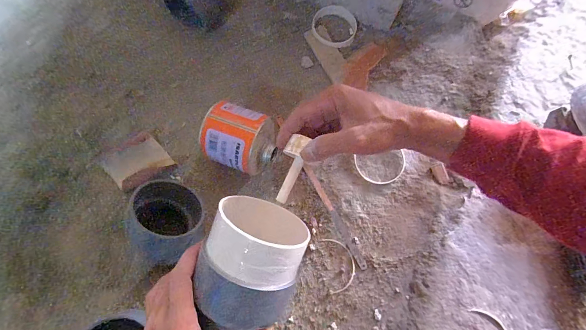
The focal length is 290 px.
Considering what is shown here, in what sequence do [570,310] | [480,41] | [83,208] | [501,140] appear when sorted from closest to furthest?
[501,140] → [570,310] → [83,208] → [480,41]

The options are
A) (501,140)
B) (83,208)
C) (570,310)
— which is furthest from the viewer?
(83,208)

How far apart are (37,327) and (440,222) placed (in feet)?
2.231

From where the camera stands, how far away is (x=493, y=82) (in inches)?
21.82

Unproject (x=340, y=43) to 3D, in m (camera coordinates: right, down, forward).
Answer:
(0.096, -0.247, 0.589)

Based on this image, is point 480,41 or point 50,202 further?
point 480,41

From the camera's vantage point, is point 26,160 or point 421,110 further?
point 26,160

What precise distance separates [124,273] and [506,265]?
1.998ft

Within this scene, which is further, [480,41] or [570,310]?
[480,41]

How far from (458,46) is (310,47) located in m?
0.314

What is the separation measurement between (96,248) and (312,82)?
1.595ft

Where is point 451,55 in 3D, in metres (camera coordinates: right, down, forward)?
(0.331, -0.229, 0.603)

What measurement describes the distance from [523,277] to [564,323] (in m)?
0.080

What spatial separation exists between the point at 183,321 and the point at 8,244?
48.0 cm

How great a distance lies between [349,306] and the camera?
0.458 meters

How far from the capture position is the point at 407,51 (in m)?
0.597

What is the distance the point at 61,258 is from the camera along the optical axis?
19.40 inches

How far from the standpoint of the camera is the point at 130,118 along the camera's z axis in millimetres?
561

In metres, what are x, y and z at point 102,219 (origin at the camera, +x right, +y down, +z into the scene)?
(-0.331, 0.095, 0.503)

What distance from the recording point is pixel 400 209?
0.508 metres

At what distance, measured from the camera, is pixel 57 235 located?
0.504 metres

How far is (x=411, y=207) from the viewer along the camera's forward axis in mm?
510

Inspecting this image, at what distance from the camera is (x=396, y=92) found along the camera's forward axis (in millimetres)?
572
